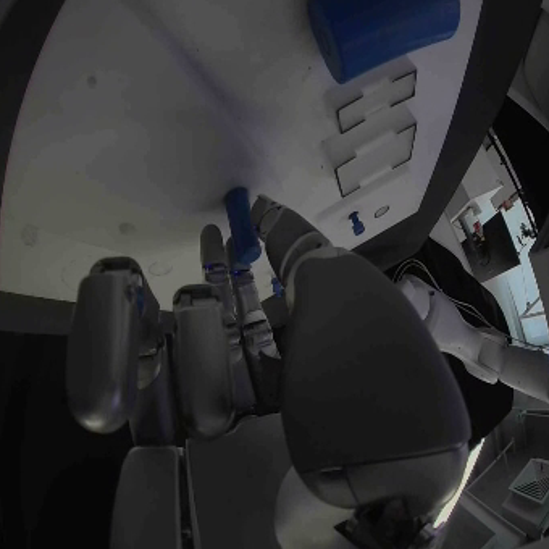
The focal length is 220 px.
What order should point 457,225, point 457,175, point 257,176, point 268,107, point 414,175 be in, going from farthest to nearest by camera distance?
point 457,225
point 457,175
point 414,175
point 257,176
point 268,107

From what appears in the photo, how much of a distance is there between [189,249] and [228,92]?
105 millimetres

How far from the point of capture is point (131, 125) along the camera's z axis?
2.97 inches

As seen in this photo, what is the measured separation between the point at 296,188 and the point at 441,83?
0.138 metres

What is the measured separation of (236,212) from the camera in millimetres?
131

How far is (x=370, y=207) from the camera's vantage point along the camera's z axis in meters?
0.233

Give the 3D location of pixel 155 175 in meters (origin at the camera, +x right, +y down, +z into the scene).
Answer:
(-0.063, -0.041, 0.102)

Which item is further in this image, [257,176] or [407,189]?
[407,189]

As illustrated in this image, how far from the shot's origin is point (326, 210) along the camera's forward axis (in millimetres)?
219

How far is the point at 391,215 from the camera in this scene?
11.21 inches

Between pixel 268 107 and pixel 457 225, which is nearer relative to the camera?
pixel 268 107

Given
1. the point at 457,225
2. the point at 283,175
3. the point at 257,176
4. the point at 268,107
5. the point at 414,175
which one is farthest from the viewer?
the point at 457,225

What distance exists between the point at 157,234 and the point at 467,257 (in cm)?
210.1

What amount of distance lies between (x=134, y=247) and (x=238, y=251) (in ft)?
0.257

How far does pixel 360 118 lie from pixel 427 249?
58.55 inches

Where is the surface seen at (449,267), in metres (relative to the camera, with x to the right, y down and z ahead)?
(1.216, -0.051, 1.212)

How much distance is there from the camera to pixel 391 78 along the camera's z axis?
95mm

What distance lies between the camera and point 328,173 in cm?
17.3

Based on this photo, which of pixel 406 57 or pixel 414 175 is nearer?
pixel 406 57

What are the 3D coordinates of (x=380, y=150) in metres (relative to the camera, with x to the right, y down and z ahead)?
(0.075, -0.073, 0.137)

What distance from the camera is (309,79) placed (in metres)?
0.098

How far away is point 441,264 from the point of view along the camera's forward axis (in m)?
1.220

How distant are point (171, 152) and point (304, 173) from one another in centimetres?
10.1
